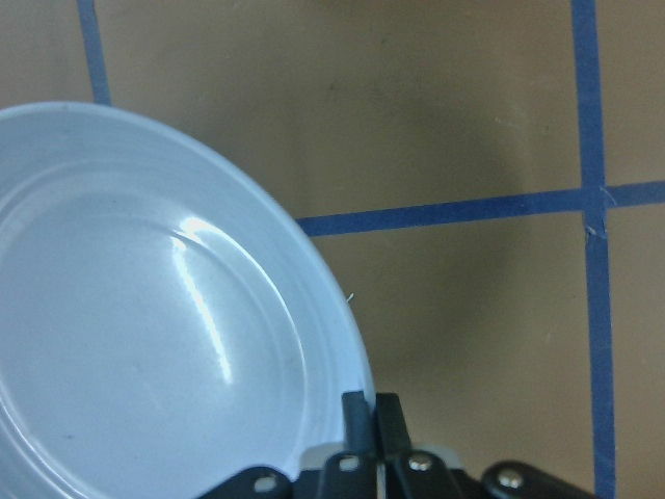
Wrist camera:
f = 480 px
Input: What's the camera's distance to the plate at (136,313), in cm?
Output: 20 centimetres.
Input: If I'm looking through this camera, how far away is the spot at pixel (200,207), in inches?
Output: 7 inches.
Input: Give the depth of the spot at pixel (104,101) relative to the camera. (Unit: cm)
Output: 25 centimetres.
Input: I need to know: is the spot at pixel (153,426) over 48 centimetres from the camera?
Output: No.
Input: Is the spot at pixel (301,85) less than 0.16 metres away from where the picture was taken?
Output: No.
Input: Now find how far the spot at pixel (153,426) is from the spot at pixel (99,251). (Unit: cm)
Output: 8 centimetres.
